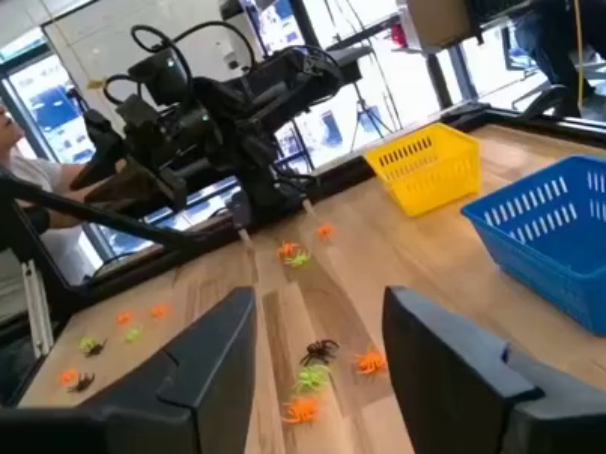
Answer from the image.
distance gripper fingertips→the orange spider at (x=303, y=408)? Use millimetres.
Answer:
282 mm
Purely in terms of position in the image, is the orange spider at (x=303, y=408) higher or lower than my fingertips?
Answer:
lower
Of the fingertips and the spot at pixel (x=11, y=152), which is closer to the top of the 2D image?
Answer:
the spot at pixel (x=11, y=152)
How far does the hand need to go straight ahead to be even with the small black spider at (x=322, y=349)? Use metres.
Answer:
0.26 m
